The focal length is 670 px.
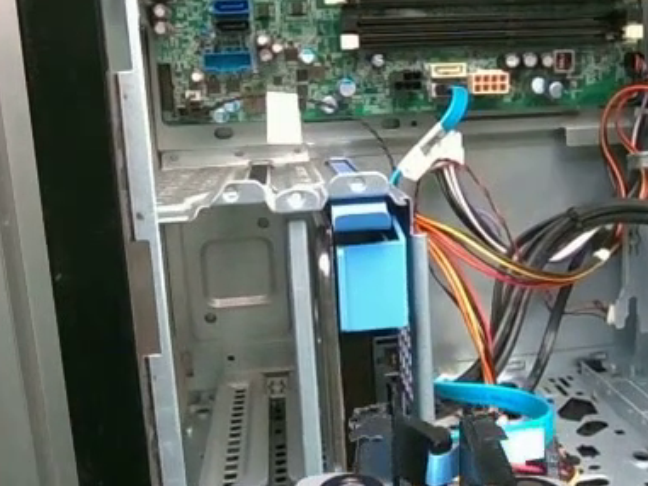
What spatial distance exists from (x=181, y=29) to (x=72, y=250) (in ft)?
0.570

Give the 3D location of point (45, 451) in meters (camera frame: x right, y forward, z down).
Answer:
(-0.147, 0.375, 0.110)

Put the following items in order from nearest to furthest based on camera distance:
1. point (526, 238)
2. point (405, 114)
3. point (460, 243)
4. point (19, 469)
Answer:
point (460, 243) < point (526, 238) < point (405, 114) < point (19, 469)

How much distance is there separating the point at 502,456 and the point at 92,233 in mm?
113

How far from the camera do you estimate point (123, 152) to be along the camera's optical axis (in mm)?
179

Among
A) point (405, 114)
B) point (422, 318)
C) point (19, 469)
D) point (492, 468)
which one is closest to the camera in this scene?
point (492, 468)

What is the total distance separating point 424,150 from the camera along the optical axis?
288 millimetres

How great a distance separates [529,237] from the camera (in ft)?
1.036

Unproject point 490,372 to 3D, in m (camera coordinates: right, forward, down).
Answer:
(0.074, 0.298, 0.058)

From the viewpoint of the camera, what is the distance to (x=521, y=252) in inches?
12.35

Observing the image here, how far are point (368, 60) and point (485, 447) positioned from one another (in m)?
0.228

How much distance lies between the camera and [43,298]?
35.8 centimetres

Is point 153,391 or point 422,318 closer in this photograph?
point 153,391

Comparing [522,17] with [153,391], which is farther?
[522,17]

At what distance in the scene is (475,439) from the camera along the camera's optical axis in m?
0.144

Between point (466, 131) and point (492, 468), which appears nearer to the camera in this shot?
point (492, 468)

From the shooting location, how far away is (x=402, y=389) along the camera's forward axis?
21.6cm

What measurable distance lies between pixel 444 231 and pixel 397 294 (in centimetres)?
10.3

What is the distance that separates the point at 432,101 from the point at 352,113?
40 millimetres

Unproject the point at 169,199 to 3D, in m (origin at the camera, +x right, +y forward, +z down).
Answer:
(-0.048, 0.215, -0.014)

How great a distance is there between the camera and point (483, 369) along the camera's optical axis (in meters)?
0.298

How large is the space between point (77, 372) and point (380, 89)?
0.668 feet

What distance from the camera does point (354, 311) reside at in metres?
0.204
